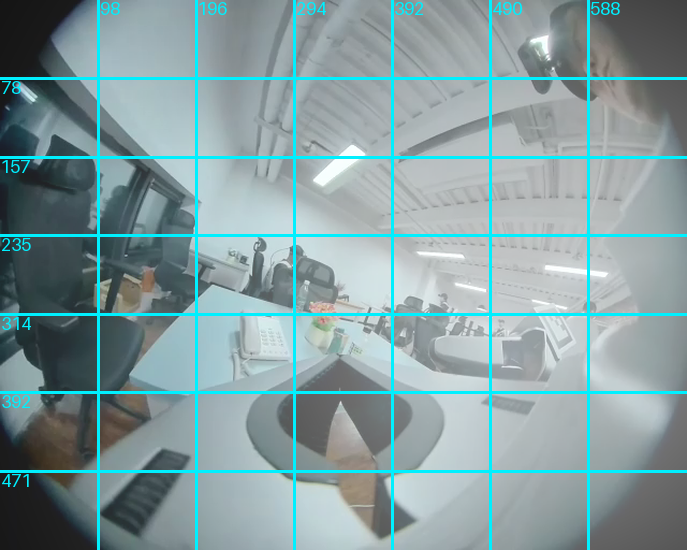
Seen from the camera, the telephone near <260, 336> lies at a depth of 0.49m.
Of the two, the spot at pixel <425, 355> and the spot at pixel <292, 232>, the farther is the spot at pixel <292, 232>.
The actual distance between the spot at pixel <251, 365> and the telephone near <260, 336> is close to 0.11m.
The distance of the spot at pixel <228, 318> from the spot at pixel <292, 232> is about 2.96m.
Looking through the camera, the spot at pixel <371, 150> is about 1.96m away.
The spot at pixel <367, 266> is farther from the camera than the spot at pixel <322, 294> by 3.03m.
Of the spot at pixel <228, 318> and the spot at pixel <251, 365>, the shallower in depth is the spot at pixel <251, 365>.
